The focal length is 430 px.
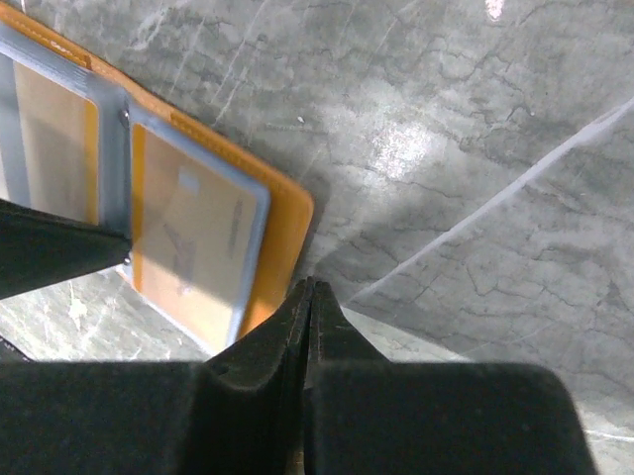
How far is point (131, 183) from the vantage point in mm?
165

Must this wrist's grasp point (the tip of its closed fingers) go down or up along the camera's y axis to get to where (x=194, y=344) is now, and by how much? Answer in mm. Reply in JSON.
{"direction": "down", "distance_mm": 36}

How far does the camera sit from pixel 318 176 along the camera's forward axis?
0.132m

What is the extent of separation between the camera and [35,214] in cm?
16.4

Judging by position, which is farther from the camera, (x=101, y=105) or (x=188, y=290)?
(x=188, y=290)

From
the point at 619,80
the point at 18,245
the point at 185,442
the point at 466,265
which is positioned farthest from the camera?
the point at 18,245

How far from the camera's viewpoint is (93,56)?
0.154 metres

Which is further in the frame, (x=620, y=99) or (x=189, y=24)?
(x=189, y=24)

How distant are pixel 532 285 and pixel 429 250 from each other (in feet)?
0.095

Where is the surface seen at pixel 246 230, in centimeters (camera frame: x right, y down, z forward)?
(-2.4, -0.3, 14.6)

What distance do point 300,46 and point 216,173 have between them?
0.160 ft

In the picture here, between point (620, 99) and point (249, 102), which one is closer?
point (620, 99)

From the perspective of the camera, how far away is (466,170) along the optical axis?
0.354 feet

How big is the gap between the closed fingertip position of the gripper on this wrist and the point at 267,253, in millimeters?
20

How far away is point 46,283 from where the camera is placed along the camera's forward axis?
0.599 ft

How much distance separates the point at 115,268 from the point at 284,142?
135mm

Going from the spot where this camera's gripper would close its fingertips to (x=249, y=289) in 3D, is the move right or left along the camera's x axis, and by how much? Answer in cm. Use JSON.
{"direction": "left", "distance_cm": 2.4}

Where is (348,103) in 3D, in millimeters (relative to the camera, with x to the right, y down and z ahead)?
(8, -36, 116)

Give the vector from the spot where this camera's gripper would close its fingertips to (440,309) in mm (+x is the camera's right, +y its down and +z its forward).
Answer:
(39, 4, -17)

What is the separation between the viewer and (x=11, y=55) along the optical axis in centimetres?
15.3

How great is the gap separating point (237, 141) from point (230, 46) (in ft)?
0.095

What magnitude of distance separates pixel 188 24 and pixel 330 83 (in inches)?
1.96

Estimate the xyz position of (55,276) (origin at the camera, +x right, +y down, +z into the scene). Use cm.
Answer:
(-10.9, 1.6, 18.2)

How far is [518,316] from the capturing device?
120mm

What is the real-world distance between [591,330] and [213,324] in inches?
5.38

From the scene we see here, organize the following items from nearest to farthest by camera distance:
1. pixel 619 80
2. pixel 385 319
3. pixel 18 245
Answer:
pixel 619 80 < pixel 385 319 < pixel 18 245

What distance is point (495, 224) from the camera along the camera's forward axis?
4.36 inches
